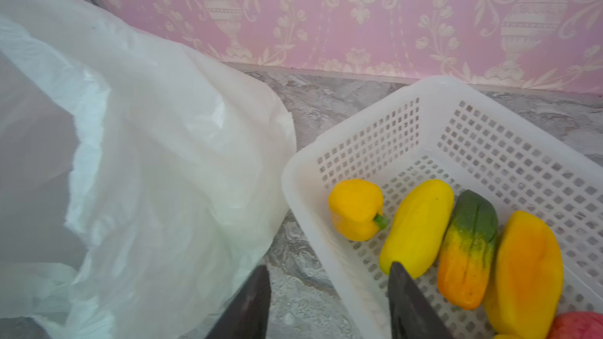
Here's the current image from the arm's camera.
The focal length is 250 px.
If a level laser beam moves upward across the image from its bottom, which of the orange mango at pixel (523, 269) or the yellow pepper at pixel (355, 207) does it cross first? the orange mango
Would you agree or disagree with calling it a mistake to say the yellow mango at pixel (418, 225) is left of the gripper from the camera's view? agree
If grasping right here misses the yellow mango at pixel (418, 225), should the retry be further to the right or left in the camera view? right
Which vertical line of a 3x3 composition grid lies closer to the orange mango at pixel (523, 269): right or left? right
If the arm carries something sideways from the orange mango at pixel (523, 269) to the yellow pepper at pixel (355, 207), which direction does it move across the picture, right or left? left
